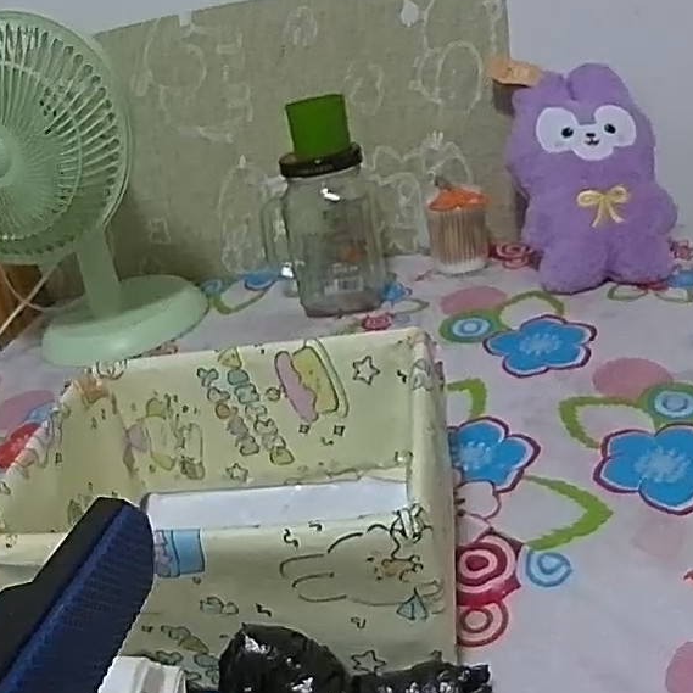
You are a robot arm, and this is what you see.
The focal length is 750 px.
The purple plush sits 25.4 in from the camera.
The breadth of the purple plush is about 4.7 in.
